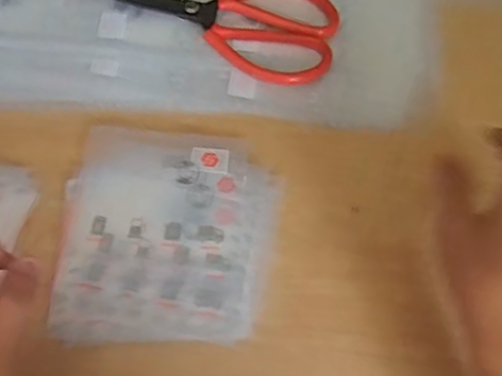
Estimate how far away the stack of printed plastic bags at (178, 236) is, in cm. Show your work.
Edge pixels: (65, 234), (273, 234)
Actual size ≈ 14.3 cm
Size in the image = 273 - 65 = 208 px
Focal length ≈ 600 px
Depth = focal length * actual size / size in the image = 600 * 14.3 / 208 = 41.2 cm
